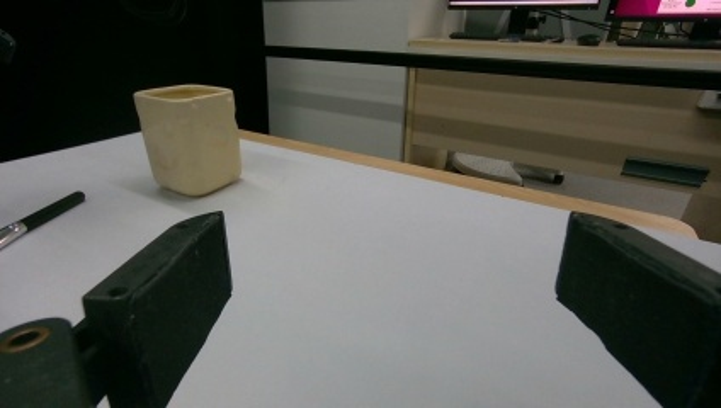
[request] Which half of a non-mirrored copy of this photo contains the cup, left or right?
[reply] Left
[request] If this photo were printed on thin paper and viewed from the front, which side would the cup be on, left or right?
[reply] Left
